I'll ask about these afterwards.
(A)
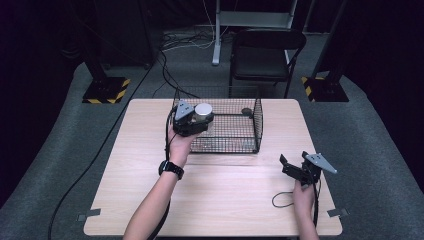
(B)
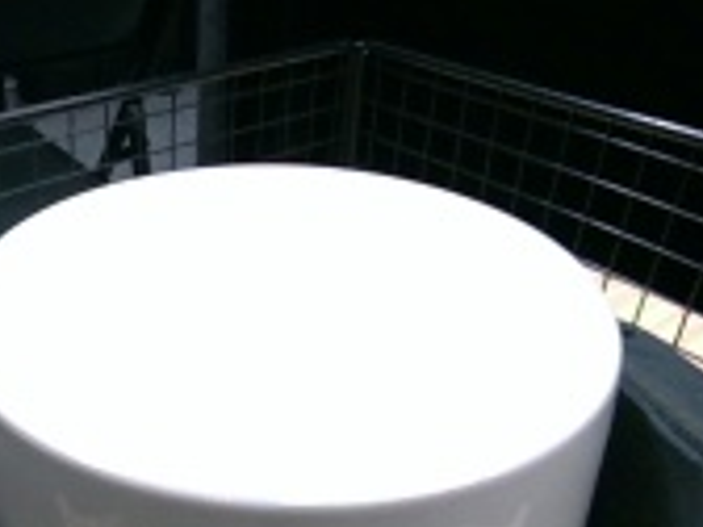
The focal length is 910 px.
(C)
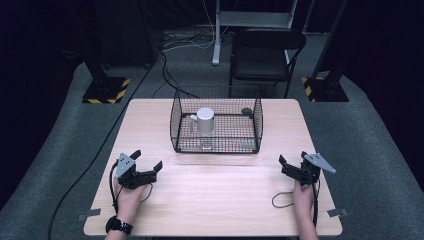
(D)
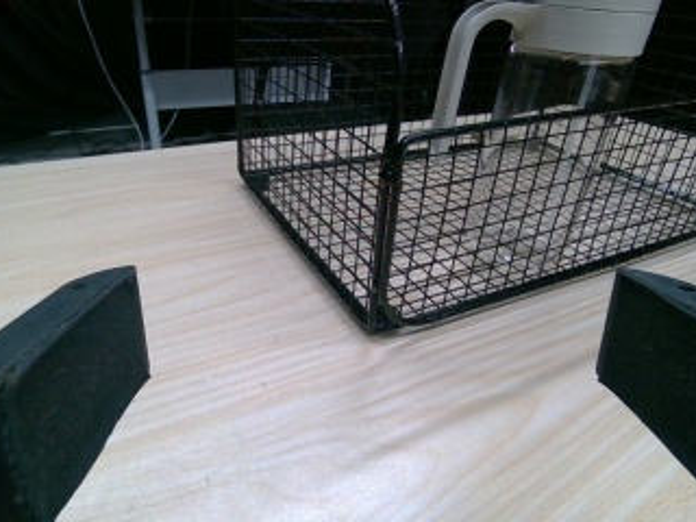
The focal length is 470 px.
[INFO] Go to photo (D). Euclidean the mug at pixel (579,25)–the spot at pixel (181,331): 0.23 m.
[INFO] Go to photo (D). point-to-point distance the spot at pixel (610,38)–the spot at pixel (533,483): 0.19 m.
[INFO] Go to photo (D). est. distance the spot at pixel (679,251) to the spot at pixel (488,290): 0.16 m.
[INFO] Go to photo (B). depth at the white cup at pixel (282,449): 0.06 m.
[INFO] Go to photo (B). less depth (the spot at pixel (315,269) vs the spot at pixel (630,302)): The spot at pixel (315,269).
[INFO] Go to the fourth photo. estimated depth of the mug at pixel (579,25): 0.21 m.
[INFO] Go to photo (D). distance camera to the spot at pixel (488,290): 0.27 m.
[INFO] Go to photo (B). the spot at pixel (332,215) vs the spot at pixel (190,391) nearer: The spot at pixel (190,391).
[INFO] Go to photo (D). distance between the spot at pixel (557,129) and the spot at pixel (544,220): 0.07 m.
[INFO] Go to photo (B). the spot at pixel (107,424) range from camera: 0.06 m.
